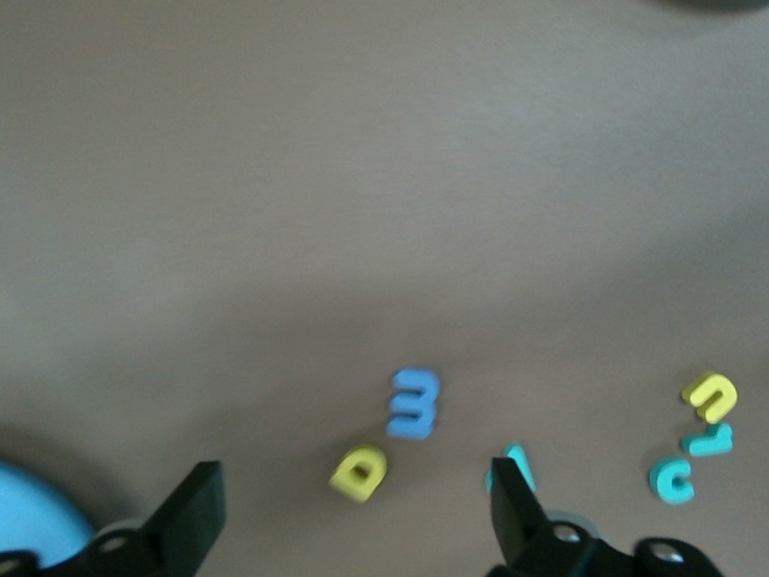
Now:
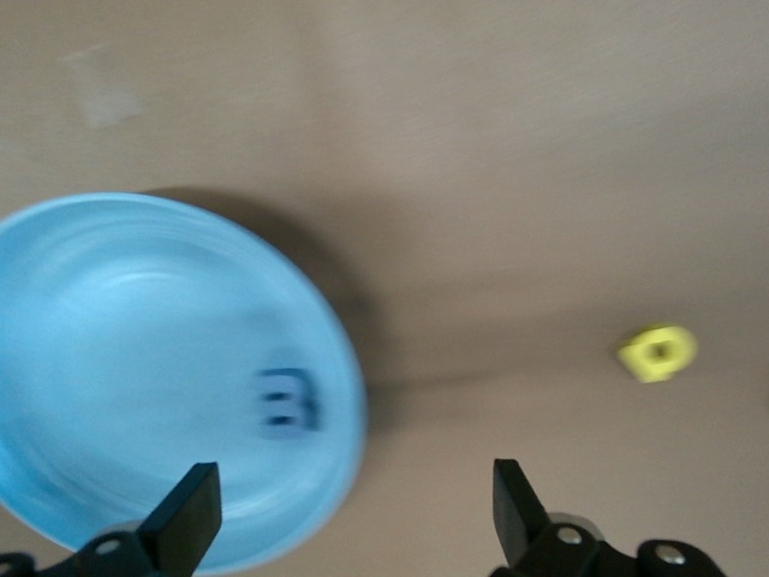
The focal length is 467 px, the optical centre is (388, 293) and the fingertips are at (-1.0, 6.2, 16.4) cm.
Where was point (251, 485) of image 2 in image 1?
out of view
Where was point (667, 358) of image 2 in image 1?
[368, 476]
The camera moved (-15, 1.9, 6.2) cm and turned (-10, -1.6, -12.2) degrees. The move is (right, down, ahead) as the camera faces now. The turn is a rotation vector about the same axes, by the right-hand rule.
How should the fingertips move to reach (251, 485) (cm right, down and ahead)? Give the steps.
Match in image 1: out of view, so can't triangulate
Estimated depth ≈ 24.6 cm
Right of the camera = (x − centre x) × depth / focal length = (251 − 388) × 24.6 / 467 = -7.2 cm
Down from the camera = (y − centre y) × depth / focal length = (485 − 293) × 24.6 / 467 = 10.1 cm
From the fingertips = (right, down, depth) − fingertips = (-7.2, 10.1, 24.6) − (-1.0, 6.2, 16.4) = (-6.2, 3.9, 8.2) cm
If I closed now, would that point be between the fingertips? no
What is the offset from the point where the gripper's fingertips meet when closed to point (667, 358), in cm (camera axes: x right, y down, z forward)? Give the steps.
Match in image 1: (368, 476)
Lens distortion: small
Without the rotation = (368, 476) rotated by (10, 1.6, 12.2) degrees = (354, 381)
Shift in x = 354 − 667 = -313 px
Pixels from centre = 354 − 388 = -34 px
Depth = (focal length × move right − pixels from centre × move ahead) / shift = (467 × (-15) − (-34) × 6.2) / (-313) = (-7005 − (-210.8)) / (-313) = -6794.2 / (-313) = 21.7 cm
Right of the camera = (x − centre x) × depth / focal length = (667 − 388) × 21.7 / 467 = 13.0 cm
Down from the camera = (y − centre y) × depth / focal length = (358 − 293) × 21.7 / 467 = 3.0 cm
From the fingertips = (right, down, depth) − fingertips = (13.0, 3.0, 21.7) − (-1.0, 6.2, 16.4) = (14.0, -3.2, 5.3) cm
If I closed now, would that point be between the fingertips? no
